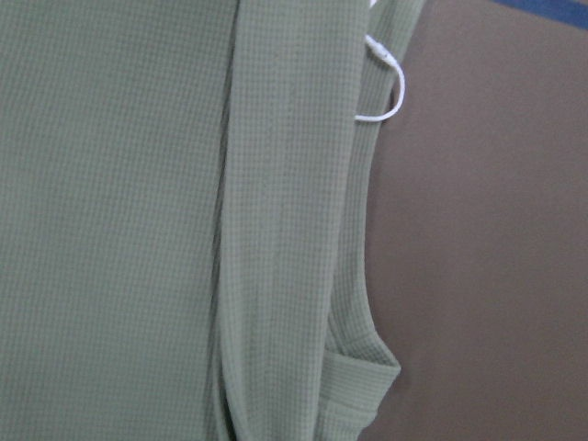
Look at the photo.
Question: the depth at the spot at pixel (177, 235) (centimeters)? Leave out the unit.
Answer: 15.5

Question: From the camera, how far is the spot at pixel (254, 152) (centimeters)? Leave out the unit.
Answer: 15.3

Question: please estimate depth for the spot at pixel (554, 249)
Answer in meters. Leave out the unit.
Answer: 0.185

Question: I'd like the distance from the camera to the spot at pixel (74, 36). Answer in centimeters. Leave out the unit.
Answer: 14.6

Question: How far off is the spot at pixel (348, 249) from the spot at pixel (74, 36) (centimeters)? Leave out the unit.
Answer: 12.5

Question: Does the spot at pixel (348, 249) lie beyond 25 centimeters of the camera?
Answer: No.

